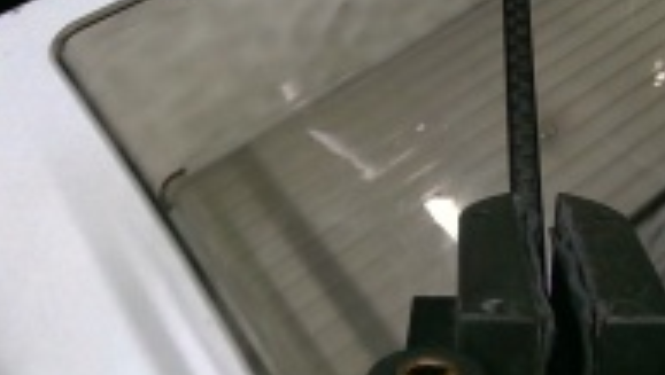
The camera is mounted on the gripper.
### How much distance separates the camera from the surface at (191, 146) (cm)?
29.1 cm

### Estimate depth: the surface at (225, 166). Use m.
0.297 m

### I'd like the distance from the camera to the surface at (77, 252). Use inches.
11.4 in

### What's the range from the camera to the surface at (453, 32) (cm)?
31.3 cm

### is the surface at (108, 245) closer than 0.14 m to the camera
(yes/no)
no

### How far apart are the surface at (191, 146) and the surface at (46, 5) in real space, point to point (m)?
0.140 m

